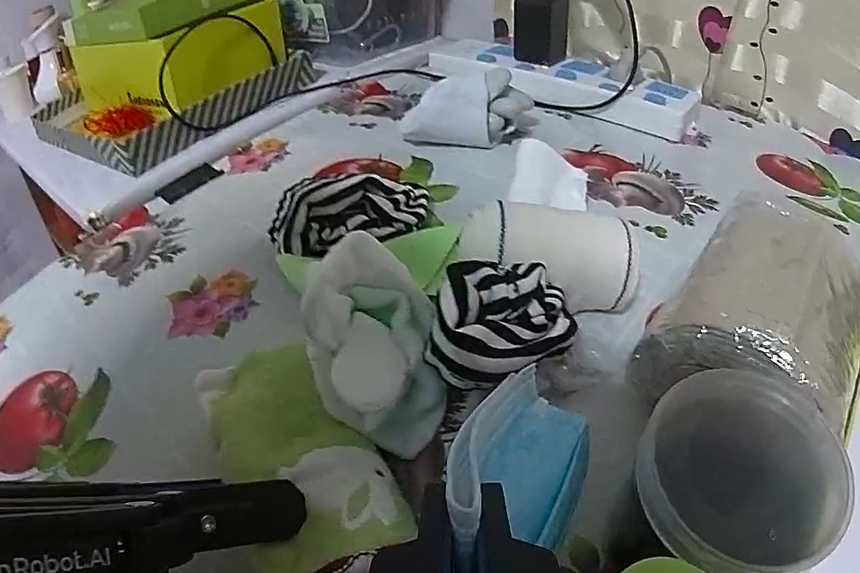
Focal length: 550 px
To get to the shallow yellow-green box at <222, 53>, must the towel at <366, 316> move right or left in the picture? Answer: left
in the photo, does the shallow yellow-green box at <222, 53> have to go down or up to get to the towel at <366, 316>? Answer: down
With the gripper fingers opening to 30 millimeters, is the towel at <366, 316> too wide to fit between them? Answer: yes
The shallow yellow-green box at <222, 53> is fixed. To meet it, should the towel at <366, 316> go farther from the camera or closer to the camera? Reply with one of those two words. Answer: farther
